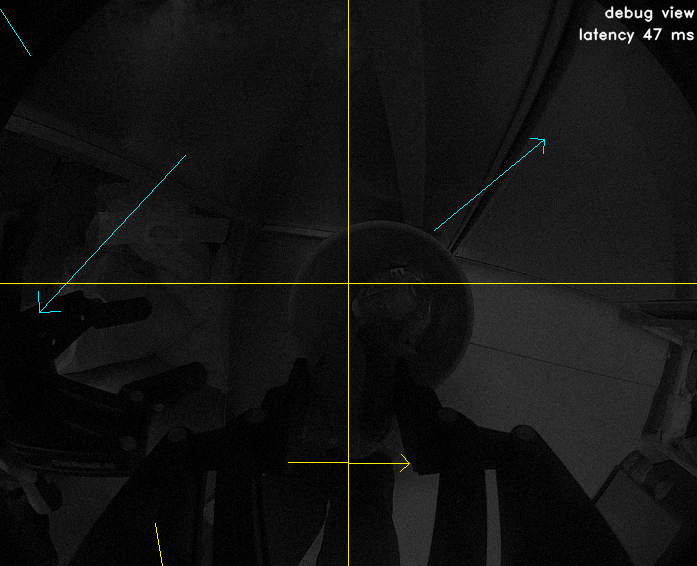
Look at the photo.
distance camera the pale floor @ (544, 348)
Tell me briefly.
44.5 cm, roughly.

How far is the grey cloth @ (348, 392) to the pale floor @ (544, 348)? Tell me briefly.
Just about 54.1 cm.

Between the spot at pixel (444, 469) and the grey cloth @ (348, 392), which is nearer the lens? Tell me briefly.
The spot at pixel (444, 469) is nearer.

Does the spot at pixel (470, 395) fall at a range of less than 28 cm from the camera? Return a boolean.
false

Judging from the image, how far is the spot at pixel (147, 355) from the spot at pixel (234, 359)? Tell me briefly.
About 22.6 cm apart.

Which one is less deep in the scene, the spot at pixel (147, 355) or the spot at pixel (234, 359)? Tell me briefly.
The spot at pixel (147, 355) is nearer the lens.

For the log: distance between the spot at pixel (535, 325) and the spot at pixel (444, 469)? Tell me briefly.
Around 52.7 cm, point to point.

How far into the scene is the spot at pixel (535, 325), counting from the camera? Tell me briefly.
44.9 cm or so.

